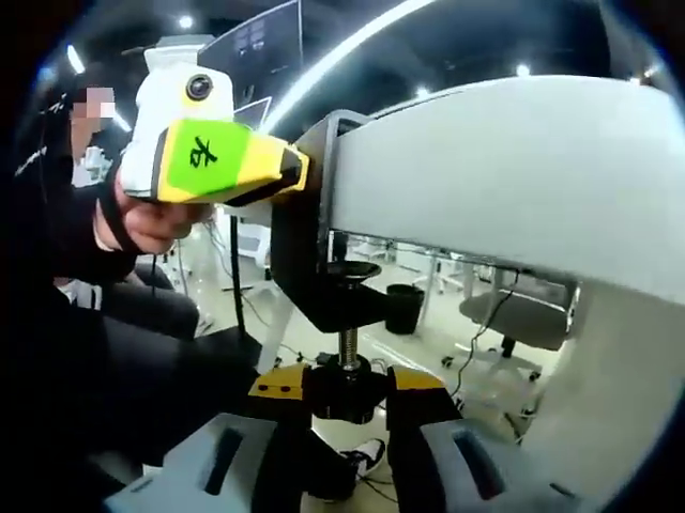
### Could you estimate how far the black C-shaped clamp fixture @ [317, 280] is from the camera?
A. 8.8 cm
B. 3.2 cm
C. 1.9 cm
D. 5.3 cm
D.

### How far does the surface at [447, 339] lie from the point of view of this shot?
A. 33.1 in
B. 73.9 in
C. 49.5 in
C.

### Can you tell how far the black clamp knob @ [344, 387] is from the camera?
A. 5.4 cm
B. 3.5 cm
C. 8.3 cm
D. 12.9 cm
C.

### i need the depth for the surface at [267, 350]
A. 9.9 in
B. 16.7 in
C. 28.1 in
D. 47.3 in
C.

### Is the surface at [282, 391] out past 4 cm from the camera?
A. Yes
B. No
A.

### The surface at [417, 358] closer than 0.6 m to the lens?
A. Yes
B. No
B.

